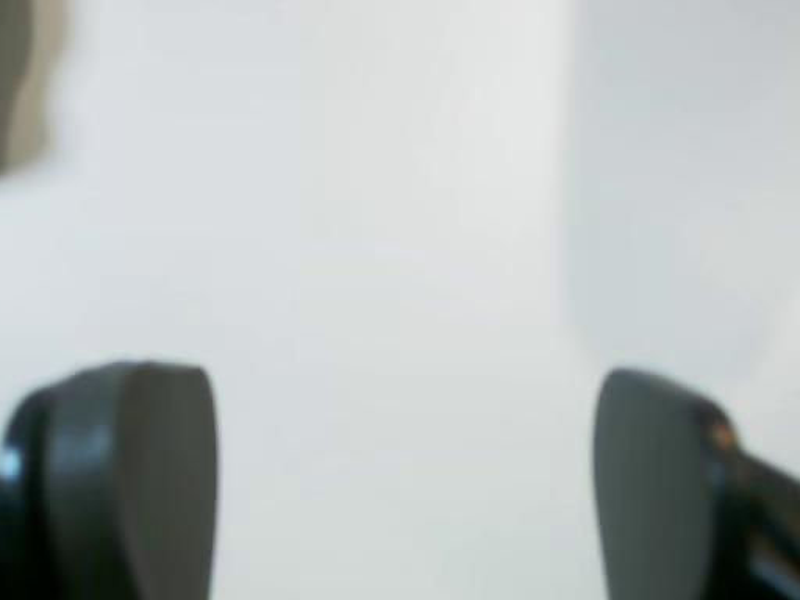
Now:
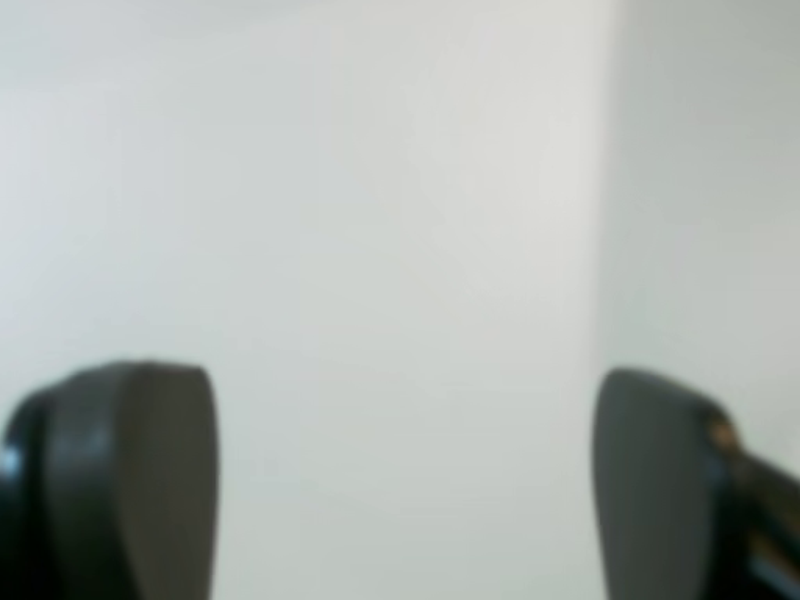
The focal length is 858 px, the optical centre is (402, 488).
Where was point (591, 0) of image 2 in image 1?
out of view
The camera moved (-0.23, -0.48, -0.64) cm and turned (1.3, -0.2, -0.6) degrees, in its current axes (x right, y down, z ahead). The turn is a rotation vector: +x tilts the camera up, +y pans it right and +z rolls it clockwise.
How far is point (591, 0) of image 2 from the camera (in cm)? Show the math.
Match in image 1: out of view, so can't triangulate
Depth by eye ≈ 24.7 cm
